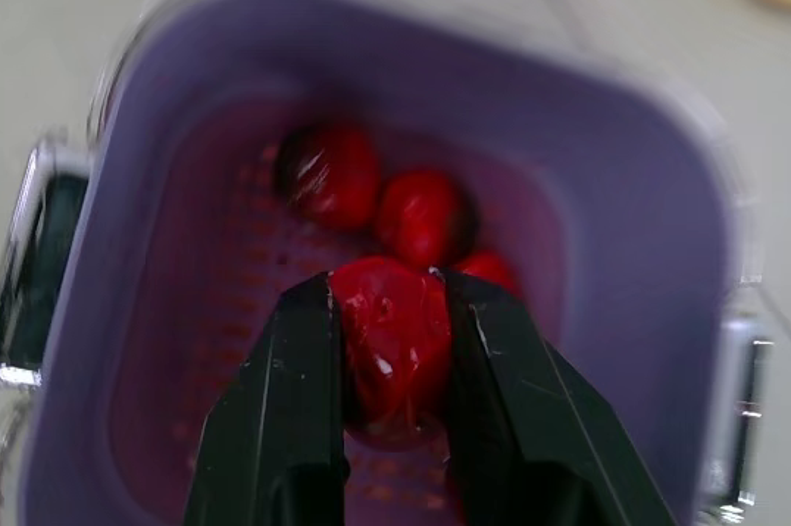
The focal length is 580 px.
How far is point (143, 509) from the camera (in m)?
0.152
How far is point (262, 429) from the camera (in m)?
0.061
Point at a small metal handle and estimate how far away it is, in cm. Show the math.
Position in the image: (18, 318)
Endpoints: (3, 386), (61, 143)
Apparent size = √((61 − 3)² + (386 − 143)²) = 250 px
Physical size ≈ 4.6 cm
Depth = focal length × physical size ÷ apparent size = 580 × 4.6 ÷ 250 = 10.7 cm
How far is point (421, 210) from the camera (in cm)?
15.8
